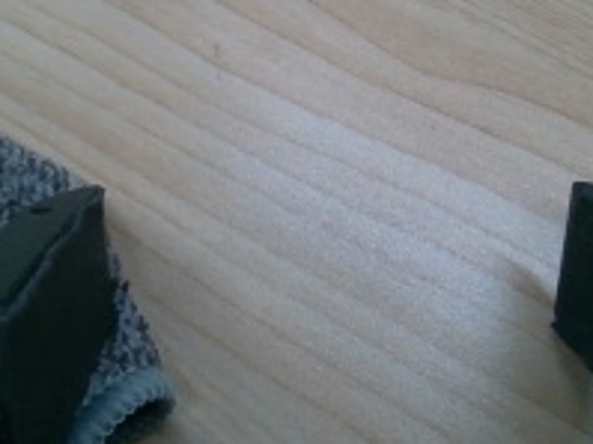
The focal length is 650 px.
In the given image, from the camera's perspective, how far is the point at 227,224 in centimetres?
11.4

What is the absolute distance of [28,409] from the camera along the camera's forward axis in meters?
0.068

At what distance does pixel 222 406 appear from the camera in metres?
0.101

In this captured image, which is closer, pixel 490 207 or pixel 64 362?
pixel 64 362

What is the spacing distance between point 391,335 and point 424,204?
2.5 cm

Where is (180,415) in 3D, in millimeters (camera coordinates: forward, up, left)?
(100, -29, 18)

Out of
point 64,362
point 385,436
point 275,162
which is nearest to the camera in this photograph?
point 64,362

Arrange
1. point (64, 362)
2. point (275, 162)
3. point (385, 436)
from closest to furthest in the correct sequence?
point (64, 362) → point (385, 436) → point (275, 162)

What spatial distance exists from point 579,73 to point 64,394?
0.369 ft

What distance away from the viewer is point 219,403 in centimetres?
10.1

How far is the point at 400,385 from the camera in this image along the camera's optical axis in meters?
0.103

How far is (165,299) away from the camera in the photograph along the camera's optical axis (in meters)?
0.108

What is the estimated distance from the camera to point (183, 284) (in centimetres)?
10.9

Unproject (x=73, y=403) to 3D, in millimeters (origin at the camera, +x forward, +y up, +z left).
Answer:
(79, -22, 27)

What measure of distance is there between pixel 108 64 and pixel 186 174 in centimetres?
3.2

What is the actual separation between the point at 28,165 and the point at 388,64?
72 mm

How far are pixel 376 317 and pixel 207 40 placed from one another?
6.7 cm

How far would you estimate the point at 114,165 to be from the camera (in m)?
0.119

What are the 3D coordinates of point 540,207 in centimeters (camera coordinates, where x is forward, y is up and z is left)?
(11.7, 0.3, -4.4)

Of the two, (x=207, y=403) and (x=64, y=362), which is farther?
(x=207, y=403)

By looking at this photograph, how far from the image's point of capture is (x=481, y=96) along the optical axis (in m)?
0.127

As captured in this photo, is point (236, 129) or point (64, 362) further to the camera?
point (236, 129)
